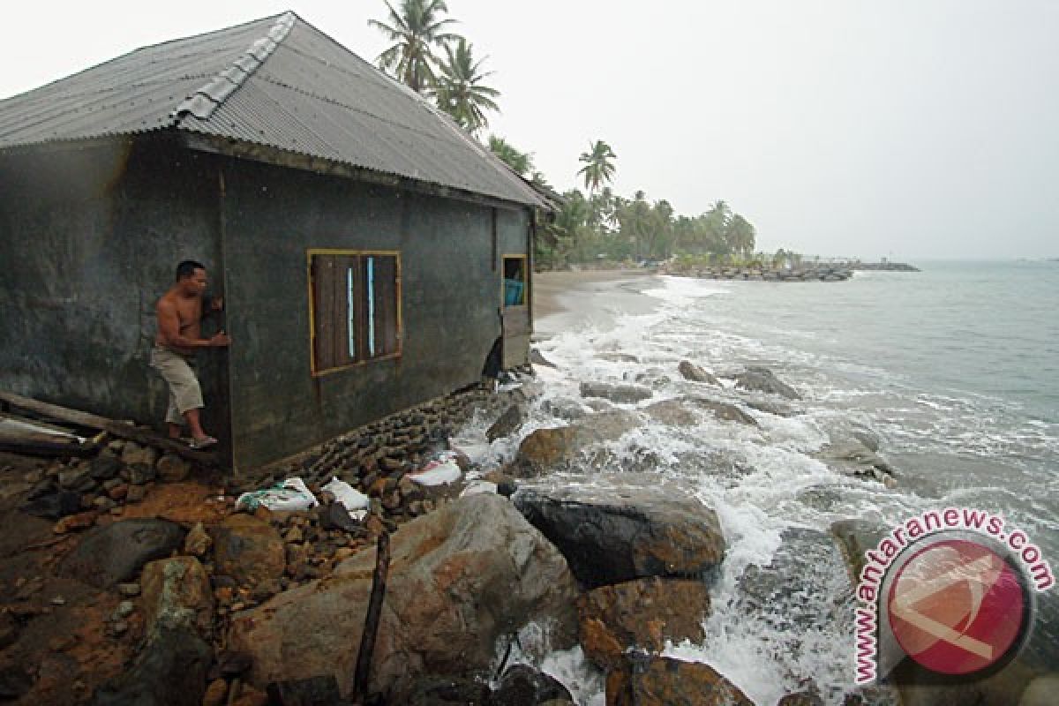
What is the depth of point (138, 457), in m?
5.52
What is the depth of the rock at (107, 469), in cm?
538.3
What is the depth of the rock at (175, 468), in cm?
551.6
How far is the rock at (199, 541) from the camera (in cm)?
466.8
